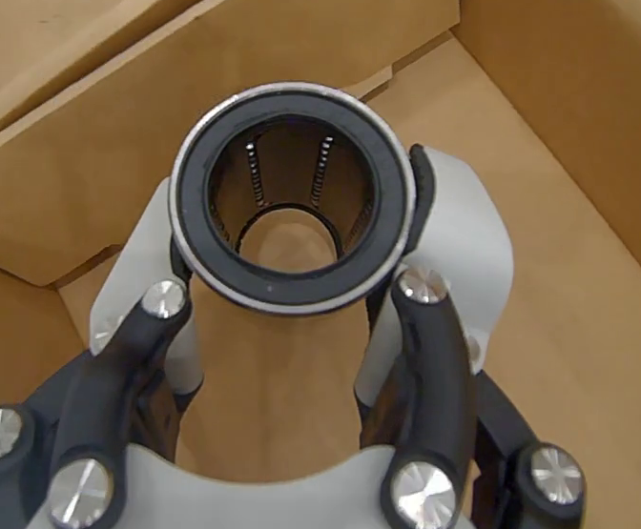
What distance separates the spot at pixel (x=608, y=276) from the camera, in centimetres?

17.8 centimetres

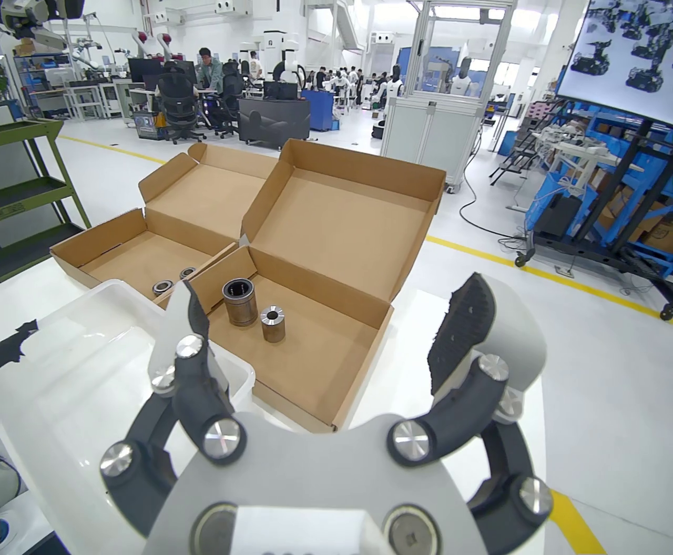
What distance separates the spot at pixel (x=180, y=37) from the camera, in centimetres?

516.6 centimetres

